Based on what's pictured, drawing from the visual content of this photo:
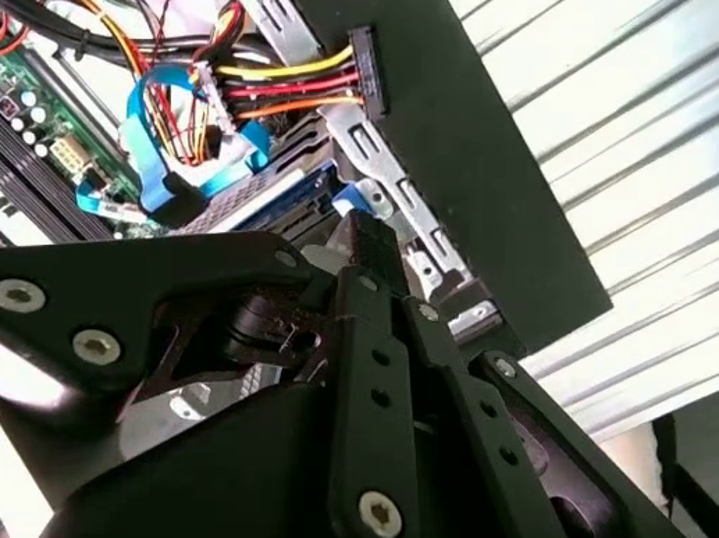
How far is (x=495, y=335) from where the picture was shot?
8.36 inches

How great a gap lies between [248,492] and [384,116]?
0.116m

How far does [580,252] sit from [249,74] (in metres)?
0.126

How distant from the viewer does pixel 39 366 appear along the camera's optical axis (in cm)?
6.4

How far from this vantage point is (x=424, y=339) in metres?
0.117

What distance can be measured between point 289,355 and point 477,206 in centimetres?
9.9

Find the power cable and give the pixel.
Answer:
(287, 91)

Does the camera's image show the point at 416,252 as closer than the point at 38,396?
No

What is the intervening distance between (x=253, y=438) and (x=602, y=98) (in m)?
0.345

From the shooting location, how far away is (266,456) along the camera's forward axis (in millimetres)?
73

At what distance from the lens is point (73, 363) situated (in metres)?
0.065

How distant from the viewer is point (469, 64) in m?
0.168

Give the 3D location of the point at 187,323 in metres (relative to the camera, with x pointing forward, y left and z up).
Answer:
(0.099, 0.032, -0.010)

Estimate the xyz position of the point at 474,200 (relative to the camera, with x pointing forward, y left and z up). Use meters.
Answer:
(0.187, -0.038, 0.023)

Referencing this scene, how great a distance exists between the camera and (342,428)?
74mm

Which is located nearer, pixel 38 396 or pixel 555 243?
pixel 38 396

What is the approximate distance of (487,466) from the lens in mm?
82

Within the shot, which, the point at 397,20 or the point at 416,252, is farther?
the point at 416,252
